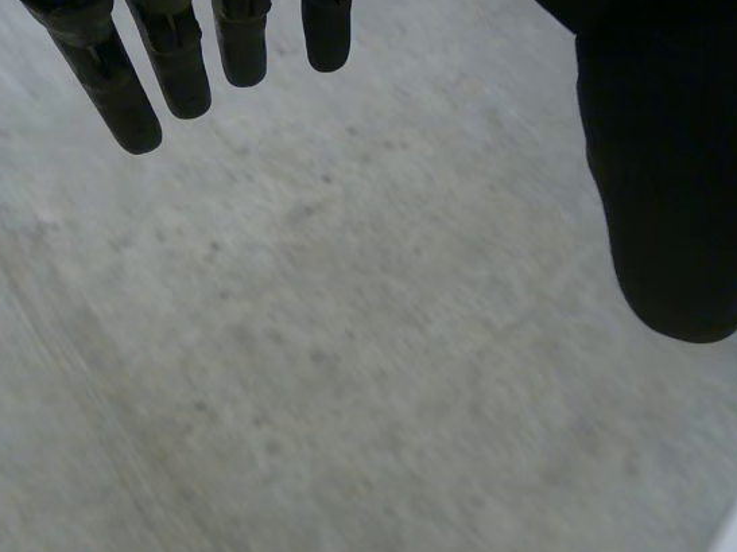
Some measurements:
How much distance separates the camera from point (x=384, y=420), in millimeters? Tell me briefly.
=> Depth: 542 mm.
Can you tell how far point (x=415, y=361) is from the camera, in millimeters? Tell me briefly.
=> 588 mm from the camera.
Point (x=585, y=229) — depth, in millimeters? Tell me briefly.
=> 778 mm.
